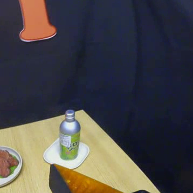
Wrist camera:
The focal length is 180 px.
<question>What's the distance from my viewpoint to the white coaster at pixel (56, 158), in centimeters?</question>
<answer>~52.5 centimeters.</answer>
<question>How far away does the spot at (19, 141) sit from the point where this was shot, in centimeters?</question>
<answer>~60.0 centimeters.</answer>
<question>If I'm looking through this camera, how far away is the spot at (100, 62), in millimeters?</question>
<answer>~879 millimeters.</answer>
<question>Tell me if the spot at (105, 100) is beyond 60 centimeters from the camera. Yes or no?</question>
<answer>Yes.</answer>
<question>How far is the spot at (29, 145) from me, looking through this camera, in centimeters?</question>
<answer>~58.2 centimeters.</answer>
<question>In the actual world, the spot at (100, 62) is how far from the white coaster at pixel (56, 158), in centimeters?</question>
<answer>~56.2 centimeters.</answer>
